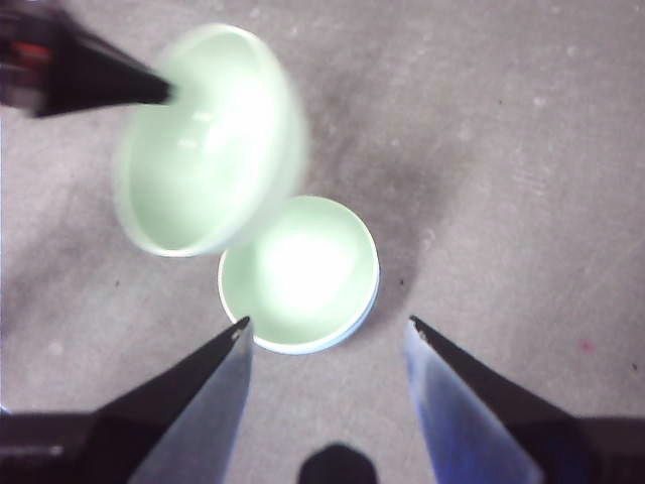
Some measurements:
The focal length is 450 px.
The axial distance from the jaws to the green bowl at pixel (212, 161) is 22 centimeters.
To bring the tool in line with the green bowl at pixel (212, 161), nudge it left.
